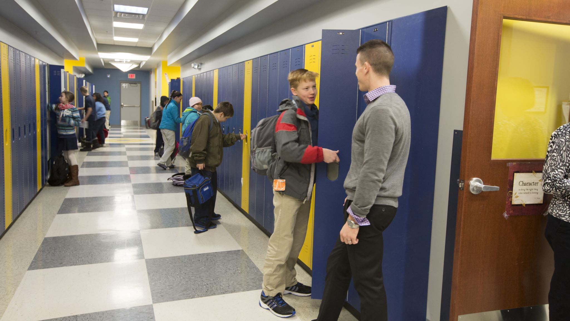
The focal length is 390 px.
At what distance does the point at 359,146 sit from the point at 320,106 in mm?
667

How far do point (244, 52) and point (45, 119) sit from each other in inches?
120

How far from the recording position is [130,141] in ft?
41.4

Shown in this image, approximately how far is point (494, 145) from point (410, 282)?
868mm

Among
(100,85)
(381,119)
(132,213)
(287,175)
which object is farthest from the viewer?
(100,85)

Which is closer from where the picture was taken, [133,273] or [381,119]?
[381,119]

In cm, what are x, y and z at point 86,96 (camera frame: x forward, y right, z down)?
(956, -483, -156)

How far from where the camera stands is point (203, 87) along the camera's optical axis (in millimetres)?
6641

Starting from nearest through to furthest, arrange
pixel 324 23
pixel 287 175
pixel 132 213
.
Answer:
pixel 287 175, pixel 324 23, pixel 132 213

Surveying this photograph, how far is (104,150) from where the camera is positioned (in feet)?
33.9

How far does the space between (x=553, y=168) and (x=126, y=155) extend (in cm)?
921

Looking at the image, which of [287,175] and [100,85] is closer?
[287,175]

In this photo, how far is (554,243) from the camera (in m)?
1.82

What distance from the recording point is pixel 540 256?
2025 millimetres

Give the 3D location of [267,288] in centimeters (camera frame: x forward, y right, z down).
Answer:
(257, -11, 84)

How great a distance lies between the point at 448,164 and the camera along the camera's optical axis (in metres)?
2.12

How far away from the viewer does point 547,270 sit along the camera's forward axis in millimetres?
2053

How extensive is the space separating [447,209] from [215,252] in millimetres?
2191

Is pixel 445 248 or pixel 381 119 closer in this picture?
pixel 381 119

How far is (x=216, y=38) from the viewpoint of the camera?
6.60m

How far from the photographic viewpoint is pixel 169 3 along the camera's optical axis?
7.25 m

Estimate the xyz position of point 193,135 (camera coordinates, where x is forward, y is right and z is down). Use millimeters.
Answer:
(3930, -920, -253)

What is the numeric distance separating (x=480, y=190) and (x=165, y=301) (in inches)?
81.1
